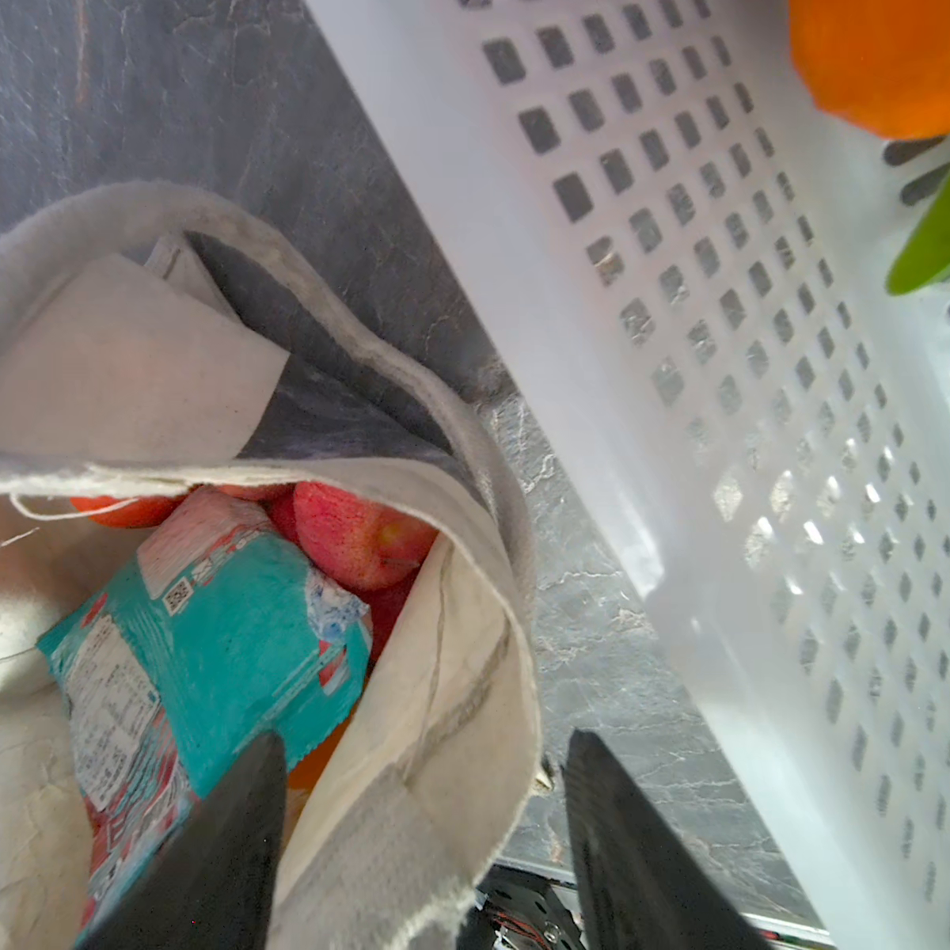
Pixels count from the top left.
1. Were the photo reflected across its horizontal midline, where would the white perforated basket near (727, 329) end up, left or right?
right
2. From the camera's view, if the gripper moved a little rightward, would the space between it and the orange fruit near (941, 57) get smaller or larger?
smaller
